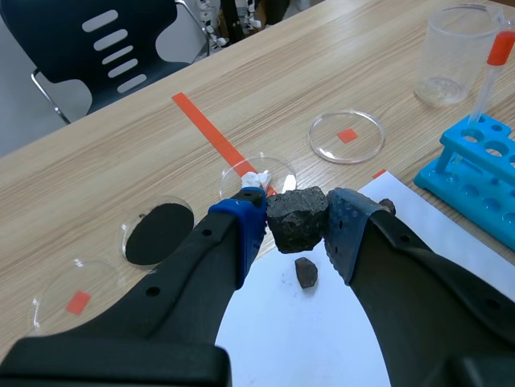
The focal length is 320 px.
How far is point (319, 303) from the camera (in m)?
0.28
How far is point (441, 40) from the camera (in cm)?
35.2
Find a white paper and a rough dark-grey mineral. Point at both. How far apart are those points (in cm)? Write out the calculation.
White paper: pixel (286, 334), depth ≈ 27.2 cm
Rough dark-grey mineral: pixel (298, 214), depth ≈ 12.8 cm
Gap across the image ≈ 11.1 cm
Depth gap = 27.2 - 12.8 = 14.4 cm
Distance = √(gap across the image² + depth gap²) = √(11.1² + 14.4²) = 18.2 cm
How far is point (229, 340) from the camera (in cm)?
27.5
